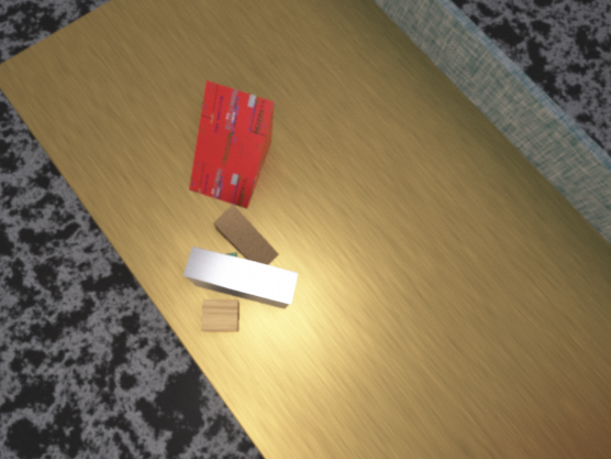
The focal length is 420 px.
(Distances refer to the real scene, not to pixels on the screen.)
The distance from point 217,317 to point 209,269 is 0.091 m.
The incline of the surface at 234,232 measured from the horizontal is 25°.
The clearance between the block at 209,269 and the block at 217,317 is 0.008 m.
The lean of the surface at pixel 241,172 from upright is 44°.
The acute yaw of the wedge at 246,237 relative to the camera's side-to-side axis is 43°.
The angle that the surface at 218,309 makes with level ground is 0°.
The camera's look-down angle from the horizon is 74°.
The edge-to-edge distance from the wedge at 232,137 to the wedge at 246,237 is 0.013 m.
